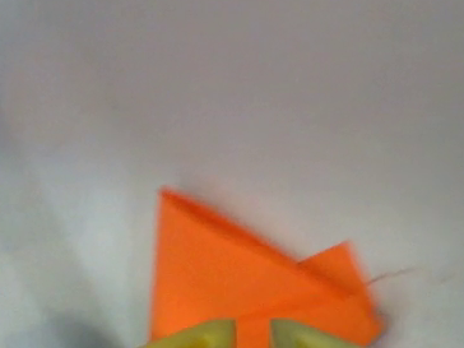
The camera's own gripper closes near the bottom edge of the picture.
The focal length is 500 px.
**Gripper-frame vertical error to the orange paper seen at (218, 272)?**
3.3 cm down

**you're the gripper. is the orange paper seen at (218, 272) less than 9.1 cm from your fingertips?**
yes

